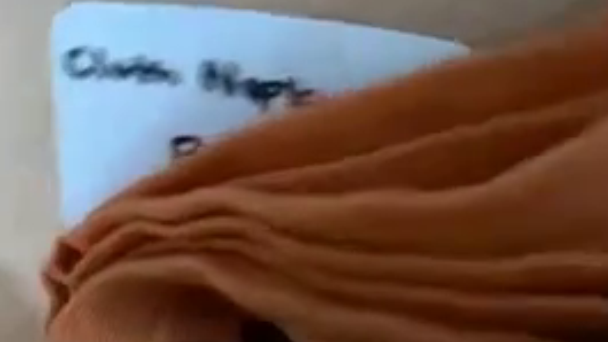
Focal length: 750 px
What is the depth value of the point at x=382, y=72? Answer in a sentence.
It's 89 millimeters away.

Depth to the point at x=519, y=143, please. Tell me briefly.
Maybe 90 millimeters.

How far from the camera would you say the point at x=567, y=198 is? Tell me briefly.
Approximately 90 millimeters.

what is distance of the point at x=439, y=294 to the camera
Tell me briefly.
Looks like 95 millimeters.

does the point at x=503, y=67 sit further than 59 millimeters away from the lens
Yes

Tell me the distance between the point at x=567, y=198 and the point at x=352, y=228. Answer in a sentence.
It's about 24 millimeters.

